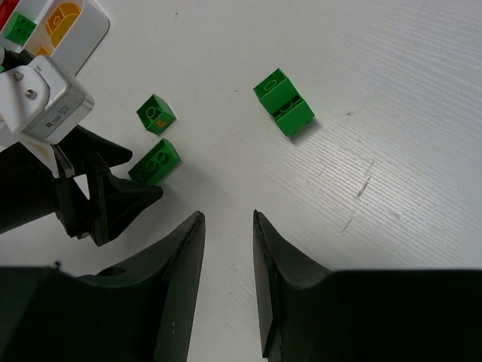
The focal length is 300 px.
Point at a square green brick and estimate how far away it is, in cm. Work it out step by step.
Pixel: (276, 90)
Endpoints: (261, 102), (289, 80)
Span in the image = sqrt((289 - 261)^2 + (102 - 80)^2) = 36 px
Real span: about 3.1 cm
Depth = focal length * real span / span in the image = 300 * 3.1 / 36 = 25.8 cm
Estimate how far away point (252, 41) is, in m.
0.323
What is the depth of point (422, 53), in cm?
24.8
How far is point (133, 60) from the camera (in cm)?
40.1
